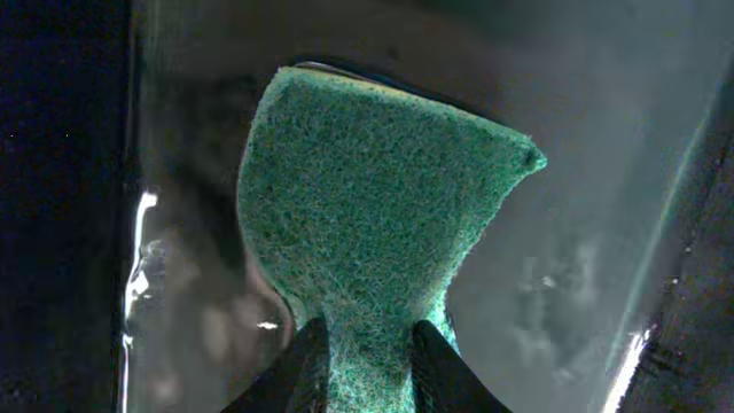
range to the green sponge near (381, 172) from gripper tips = 4.4 centimeters
